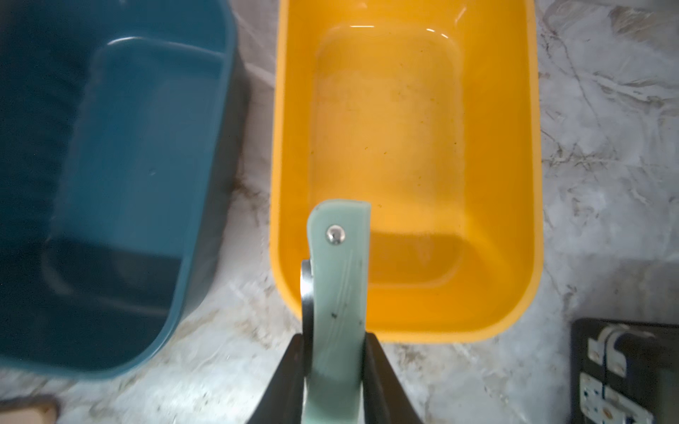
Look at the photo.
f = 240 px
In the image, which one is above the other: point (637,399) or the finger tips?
The finger tips
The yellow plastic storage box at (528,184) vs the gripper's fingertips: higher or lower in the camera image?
Higher
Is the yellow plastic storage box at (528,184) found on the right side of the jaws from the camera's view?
Yes
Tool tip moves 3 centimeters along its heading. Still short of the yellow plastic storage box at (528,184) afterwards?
Yes
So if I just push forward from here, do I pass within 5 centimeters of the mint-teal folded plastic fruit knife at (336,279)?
Yes
